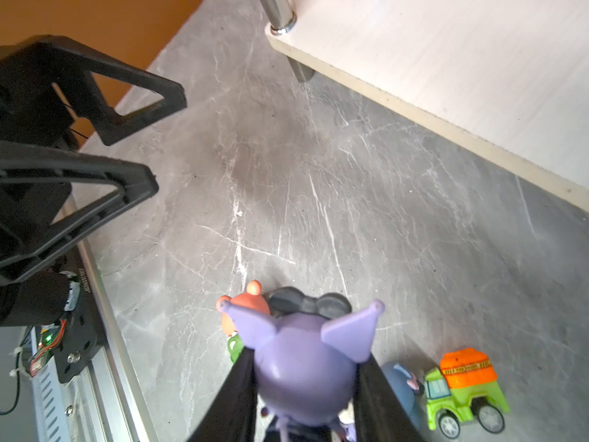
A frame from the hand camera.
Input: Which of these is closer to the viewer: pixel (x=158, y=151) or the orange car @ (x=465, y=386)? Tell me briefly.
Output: The nearer one is the orange car @ (x=465, y=386).
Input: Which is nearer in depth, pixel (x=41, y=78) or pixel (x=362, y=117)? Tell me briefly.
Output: Pixel (x=41, y=78), by the look of it.
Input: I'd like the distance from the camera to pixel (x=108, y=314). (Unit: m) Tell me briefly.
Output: Pixel (x=108, y=314) sits about 0.330 m away.
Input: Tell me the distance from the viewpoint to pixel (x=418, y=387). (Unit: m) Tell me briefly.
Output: I'd estimate 0.158 m.
